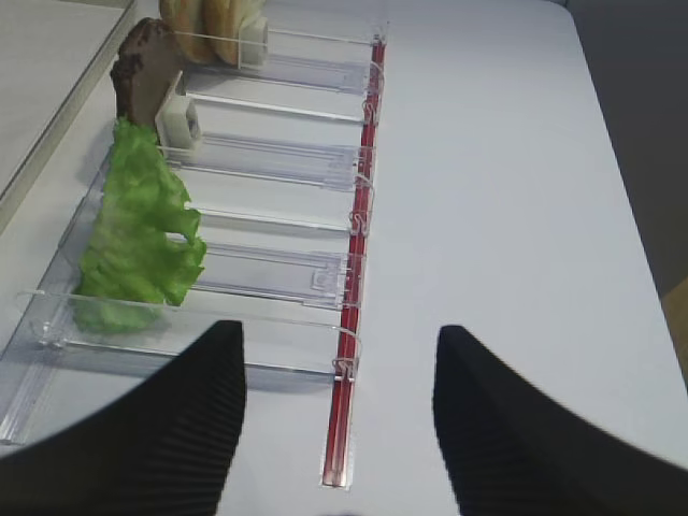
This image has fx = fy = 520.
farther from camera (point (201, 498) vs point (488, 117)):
point (488, 117)
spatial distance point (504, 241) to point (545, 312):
5.8 centimetres
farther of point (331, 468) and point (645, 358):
point (645, 358)
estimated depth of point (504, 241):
37.1 centimetres
